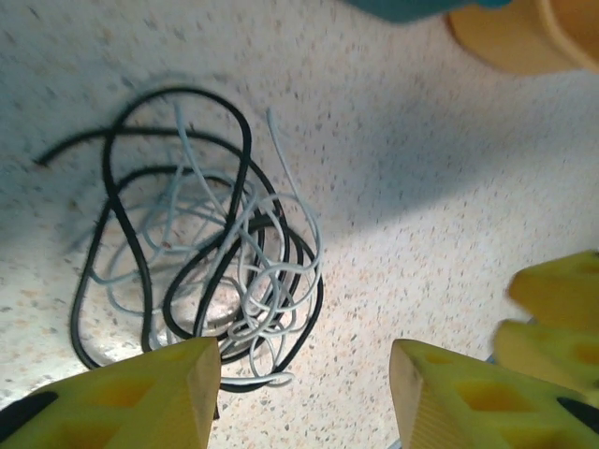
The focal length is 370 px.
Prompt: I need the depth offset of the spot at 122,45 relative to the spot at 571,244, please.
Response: Approx. -12.1 inches

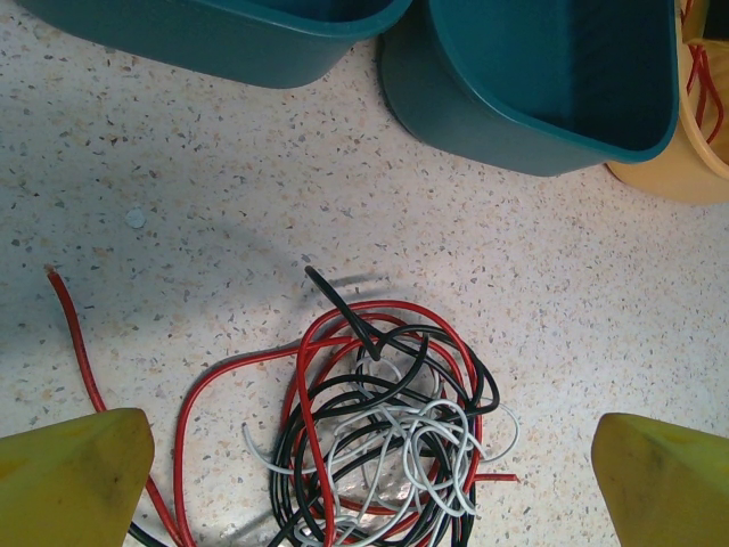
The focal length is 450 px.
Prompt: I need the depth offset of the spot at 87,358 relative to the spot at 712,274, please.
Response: Approx. -7.5 inches

